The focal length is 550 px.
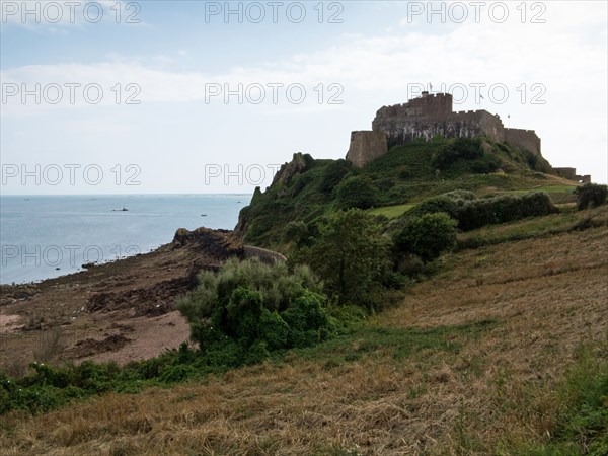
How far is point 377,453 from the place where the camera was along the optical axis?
19.8 feet

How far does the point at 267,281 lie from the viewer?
17.0 m

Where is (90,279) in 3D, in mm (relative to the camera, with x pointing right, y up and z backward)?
(-20224, -4852, -52312)

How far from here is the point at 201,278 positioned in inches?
681

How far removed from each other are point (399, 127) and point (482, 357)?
5089 centimetres

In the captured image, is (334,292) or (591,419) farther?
(334,292)

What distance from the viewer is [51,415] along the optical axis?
10109mm

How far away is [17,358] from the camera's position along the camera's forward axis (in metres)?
23.3

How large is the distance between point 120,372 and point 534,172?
44322 mm

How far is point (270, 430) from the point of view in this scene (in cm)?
740

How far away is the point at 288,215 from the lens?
56.0 metres

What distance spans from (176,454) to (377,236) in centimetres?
1819

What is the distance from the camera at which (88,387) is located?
13.2 m

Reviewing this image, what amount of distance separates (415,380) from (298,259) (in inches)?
616

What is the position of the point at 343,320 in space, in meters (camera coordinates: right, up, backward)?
(1.31, -3.12, -18.59)

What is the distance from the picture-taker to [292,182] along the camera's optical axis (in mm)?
63688

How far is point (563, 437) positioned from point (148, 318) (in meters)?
29.9

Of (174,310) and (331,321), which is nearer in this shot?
(331,321)

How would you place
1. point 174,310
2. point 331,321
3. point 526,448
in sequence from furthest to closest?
point 174,310 → point 331,321 → point 526,448

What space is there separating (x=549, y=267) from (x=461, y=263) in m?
5.79

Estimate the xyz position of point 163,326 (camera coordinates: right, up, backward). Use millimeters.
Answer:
(-7440, -5238, -29250)

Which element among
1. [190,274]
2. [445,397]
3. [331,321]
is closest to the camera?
[445,397]

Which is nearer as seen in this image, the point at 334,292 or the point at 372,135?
the point at 334,292
